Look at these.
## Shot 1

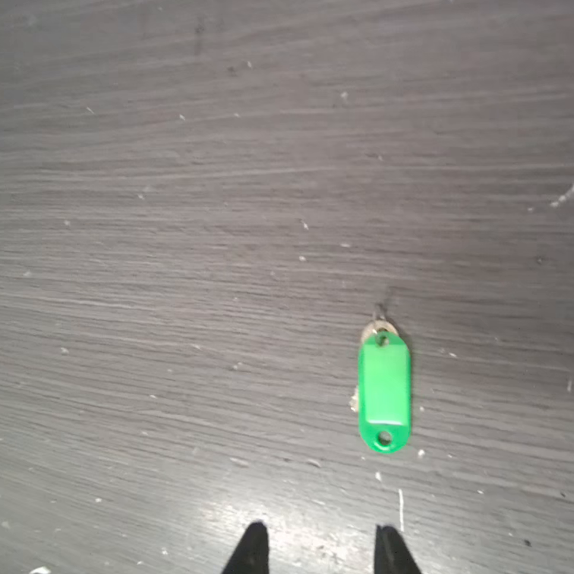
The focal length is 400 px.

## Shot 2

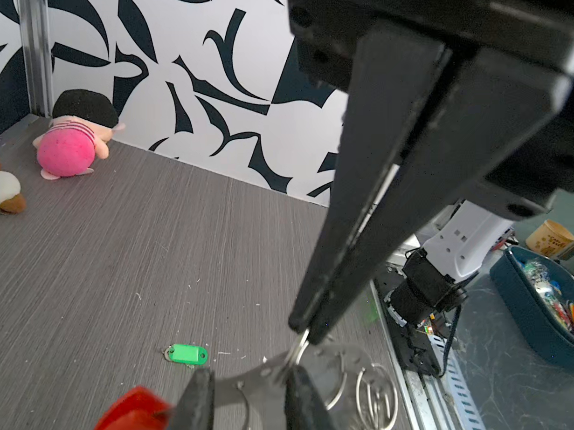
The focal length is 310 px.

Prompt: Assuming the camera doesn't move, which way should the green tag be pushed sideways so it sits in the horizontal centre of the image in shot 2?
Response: Right.

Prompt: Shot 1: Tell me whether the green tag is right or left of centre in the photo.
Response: Right.

